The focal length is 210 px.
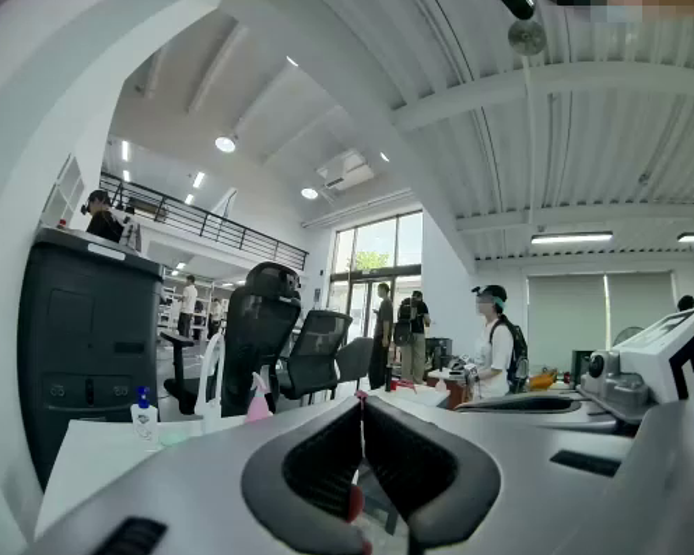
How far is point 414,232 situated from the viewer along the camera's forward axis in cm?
566.8

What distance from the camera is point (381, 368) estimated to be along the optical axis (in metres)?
2.655

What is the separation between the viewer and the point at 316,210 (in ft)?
23.549

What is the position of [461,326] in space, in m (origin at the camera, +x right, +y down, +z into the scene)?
(2.500, 1.052, 4.166)

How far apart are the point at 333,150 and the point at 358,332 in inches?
190.42

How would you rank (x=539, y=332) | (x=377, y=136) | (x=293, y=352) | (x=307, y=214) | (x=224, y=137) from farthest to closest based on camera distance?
(x=307, y=214), (x=224, y=137), (x=539, y=332), (x=377, y=136), (x=293, y=352)

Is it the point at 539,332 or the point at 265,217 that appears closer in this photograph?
the point at 539,332

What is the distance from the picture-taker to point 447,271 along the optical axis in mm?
4649

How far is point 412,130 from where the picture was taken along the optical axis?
1.561 metres

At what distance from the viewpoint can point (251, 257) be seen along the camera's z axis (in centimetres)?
556.6

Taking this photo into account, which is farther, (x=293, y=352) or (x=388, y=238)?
(x=388, y=238)

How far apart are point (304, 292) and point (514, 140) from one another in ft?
21.384

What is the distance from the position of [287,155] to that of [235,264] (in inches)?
122.89

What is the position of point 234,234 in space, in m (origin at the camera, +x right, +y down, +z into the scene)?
(-3.042, -1.204, 5.371)

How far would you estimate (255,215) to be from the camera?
19.145 ft

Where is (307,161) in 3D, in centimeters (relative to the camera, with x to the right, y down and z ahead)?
(-107.5, -310.2, 528.6)

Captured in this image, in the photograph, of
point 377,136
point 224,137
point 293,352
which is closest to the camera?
point 293,352

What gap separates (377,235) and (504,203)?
4272mm

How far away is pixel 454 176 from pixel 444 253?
296.3cm

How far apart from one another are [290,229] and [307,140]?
2971 millimetres

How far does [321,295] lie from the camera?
6.583 m

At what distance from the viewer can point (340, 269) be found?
22.488ft

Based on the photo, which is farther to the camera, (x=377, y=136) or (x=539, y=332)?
(x=539, y=332)
